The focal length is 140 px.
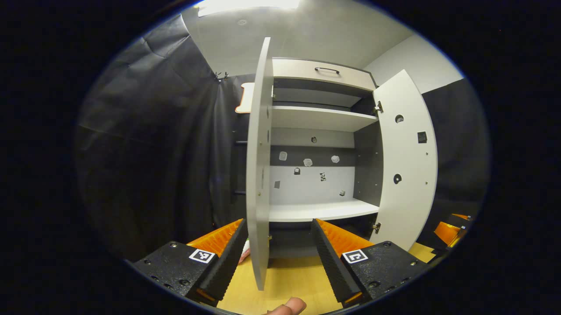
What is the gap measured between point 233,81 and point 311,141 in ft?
2.798

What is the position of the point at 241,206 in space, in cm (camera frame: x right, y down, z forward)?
(-26.9, 36.8, 89.3)

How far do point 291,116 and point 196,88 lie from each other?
619mm

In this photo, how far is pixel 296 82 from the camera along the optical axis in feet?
1.720

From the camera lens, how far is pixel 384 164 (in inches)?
18.41

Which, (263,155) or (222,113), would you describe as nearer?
(263,155)

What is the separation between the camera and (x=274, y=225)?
78.3cm

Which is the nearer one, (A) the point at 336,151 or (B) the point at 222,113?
(A) the point at 336,151

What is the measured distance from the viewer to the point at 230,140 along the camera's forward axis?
90.6 cm

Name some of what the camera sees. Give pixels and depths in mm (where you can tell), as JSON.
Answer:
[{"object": "wooden floor", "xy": [289, 280]}, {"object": "shoe cabinet", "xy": [322, 144], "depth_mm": 785}, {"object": "drawer", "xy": [324, 73], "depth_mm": 486}]

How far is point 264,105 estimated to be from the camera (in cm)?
25.7

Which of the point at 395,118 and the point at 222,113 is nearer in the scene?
the point at 395,118

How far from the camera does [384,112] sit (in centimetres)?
43.8

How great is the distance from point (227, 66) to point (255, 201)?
4.623ft

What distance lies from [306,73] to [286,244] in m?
0.919

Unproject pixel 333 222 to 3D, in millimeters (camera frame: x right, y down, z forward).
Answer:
(345, 462, 778)

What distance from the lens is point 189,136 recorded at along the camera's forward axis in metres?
0.675

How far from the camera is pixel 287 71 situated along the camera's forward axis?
48.4cm
